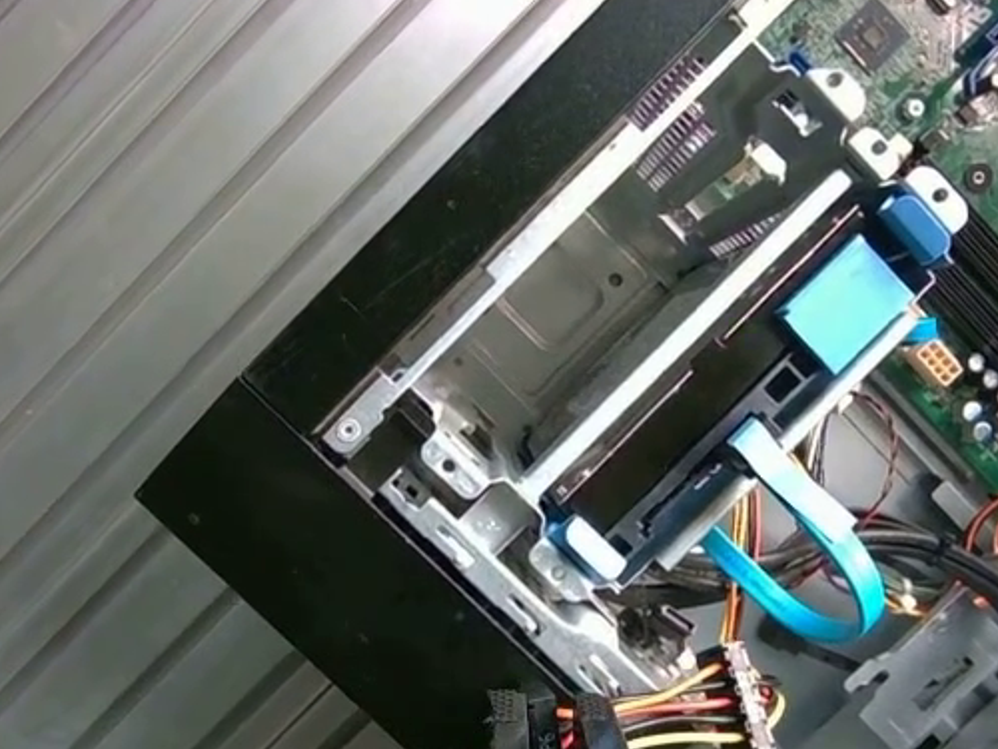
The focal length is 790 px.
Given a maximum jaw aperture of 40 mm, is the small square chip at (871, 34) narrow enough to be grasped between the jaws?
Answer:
Yes
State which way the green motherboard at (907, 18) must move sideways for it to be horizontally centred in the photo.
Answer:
Left
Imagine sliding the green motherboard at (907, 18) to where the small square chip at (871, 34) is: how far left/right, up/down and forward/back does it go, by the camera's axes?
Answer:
15 mm to the left, 7 mm down, 1 mm back
